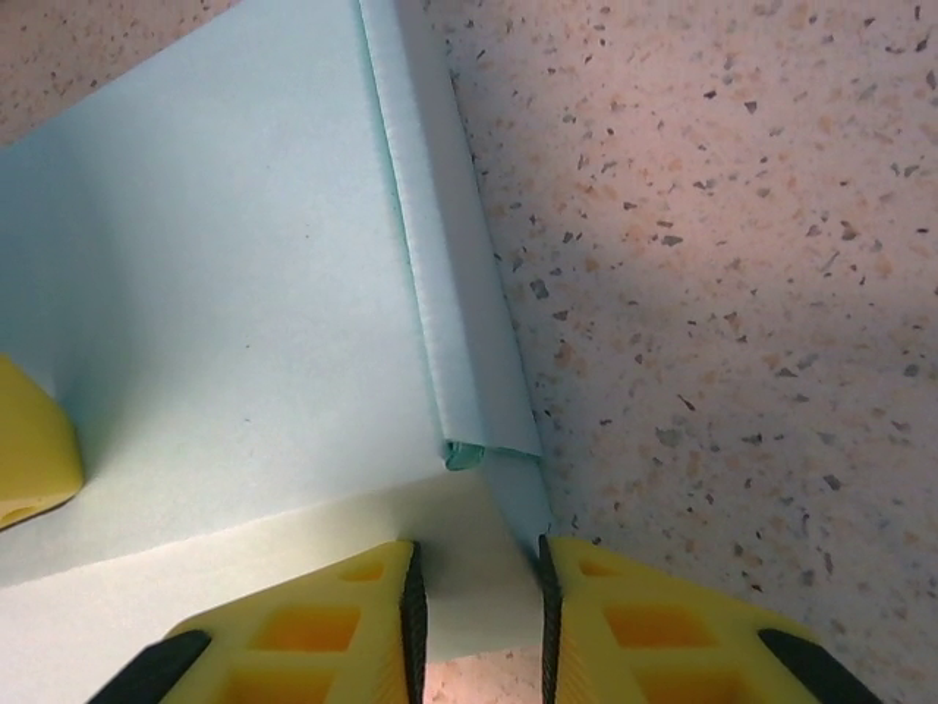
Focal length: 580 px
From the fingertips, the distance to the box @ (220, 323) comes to 6.2 centimetres.
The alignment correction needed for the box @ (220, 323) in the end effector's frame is 4.6 centimetres to the left and 3.3 centimetres up.
